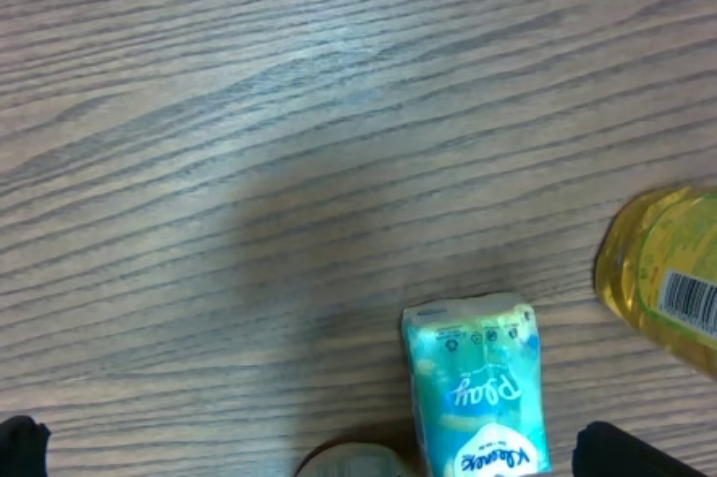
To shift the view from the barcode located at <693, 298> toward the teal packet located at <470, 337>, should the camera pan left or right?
left
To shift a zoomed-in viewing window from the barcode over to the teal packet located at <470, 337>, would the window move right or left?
left
